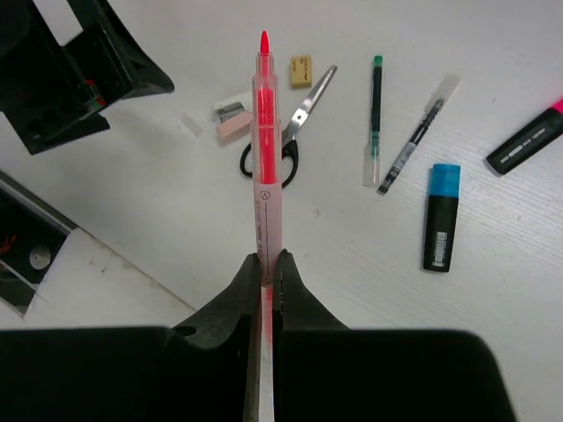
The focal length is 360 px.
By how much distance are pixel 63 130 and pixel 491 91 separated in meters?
0.394

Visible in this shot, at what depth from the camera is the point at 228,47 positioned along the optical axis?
435 mm

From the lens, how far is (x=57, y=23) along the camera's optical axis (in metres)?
0.499

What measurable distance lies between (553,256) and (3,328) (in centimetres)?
62.1

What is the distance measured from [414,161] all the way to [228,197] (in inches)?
8.01

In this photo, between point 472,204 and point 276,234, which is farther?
point 472,204

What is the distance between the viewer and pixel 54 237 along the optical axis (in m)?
0.446

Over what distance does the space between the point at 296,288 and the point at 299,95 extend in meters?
0.340

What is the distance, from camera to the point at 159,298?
16.05 inches

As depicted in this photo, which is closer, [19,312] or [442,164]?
[442,164]

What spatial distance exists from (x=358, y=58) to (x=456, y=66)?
0.102 metres

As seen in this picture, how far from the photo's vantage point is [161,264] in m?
0.413

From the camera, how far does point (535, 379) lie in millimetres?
318

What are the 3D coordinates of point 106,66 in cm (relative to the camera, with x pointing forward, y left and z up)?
(25.7, 12.5, 10.3)

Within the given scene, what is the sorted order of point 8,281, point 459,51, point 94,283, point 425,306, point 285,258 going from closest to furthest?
point 285,258 → point 425,306 → point 459,51 → point 94,283 → point 8,281

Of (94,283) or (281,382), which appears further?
(94,283)

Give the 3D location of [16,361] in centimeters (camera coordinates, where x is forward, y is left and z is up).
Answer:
(3.2, 2.4, -1.3)

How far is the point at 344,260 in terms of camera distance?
370 millimetres

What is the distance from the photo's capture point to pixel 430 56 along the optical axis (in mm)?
381

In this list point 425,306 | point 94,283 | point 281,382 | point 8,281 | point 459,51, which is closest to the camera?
point 281,382

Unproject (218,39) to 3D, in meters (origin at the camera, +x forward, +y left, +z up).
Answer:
(0.439, 0.076, 0.208)

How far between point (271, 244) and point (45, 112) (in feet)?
0.759

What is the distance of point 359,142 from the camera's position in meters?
0.384
